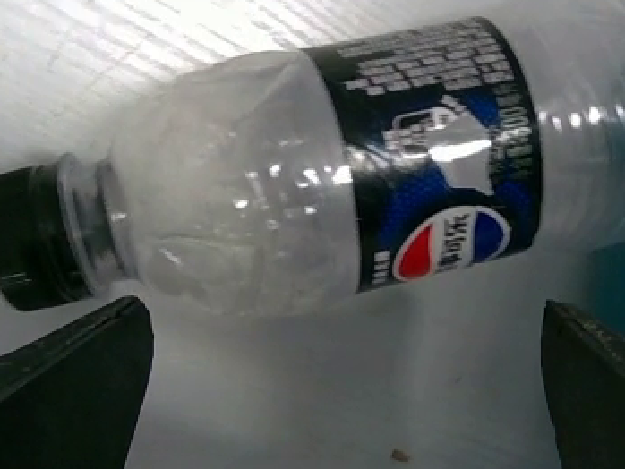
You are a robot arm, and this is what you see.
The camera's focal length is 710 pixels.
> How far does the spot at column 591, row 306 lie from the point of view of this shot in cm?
21.8 centimetres
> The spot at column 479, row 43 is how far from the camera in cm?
15.1 centimetres
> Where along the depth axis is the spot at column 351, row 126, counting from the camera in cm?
13.7 centimetres
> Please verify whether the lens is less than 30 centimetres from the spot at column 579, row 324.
Yes
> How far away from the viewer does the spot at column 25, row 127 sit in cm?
16.4 centimetres
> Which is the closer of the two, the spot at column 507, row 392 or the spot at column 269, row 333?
The spot at column 269, row 333
